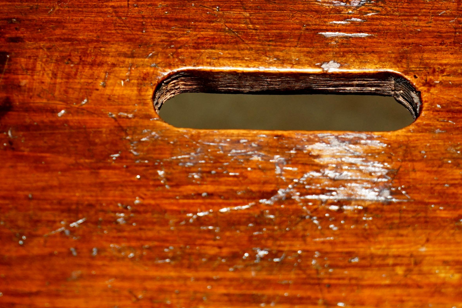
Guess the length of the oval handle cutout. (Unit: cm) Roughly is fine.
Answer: ~11 cm
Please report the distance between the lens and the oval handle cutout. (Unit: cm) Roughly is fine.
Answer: ~30 cm
